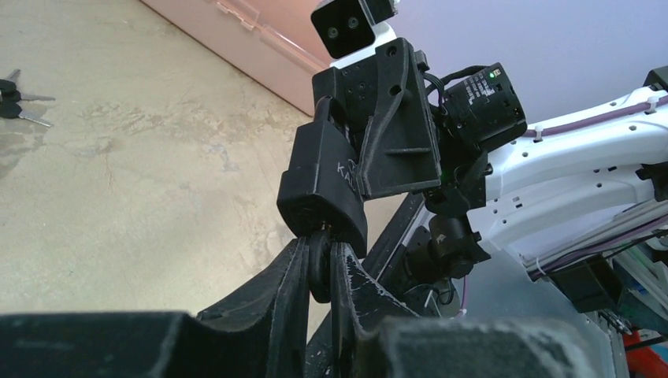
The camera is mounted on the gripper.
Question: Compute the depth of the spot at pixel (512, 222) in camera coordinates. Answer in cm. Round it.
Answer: Roughly 43 cm from the viewpoint.

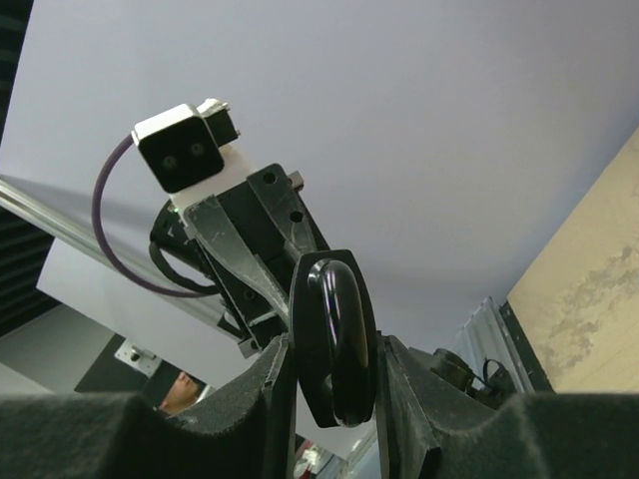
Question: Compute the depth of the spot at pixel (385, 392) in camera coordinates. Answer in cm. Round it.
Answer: Roughly 8 cm from the viewpoint.

